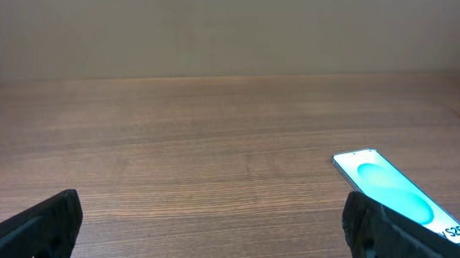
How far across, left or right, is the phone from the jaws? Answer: right: 19.3 cm
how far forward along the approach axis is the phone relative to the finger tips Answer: 20.3 cm
